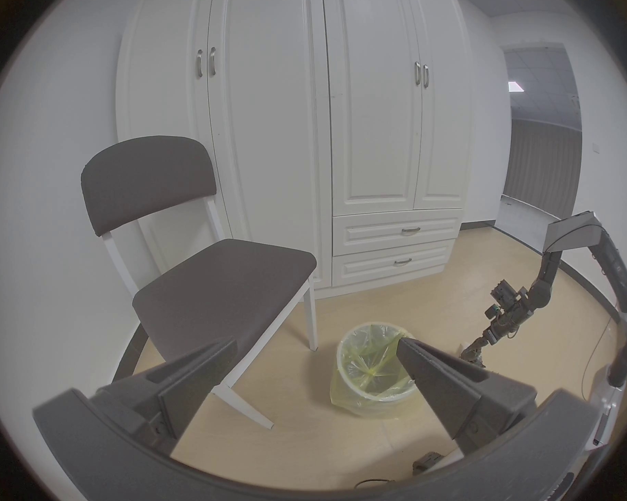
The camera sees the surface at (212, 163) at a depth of 20.4 in.
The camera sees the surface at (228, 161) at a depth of 20.8 in.
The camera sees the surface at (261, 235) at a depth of 26.9 in.
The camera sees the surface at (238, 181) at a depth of 22.4 in.
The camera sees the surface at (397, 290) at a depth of 36.9 in.
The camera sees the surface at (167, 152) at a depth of 14.4 in.
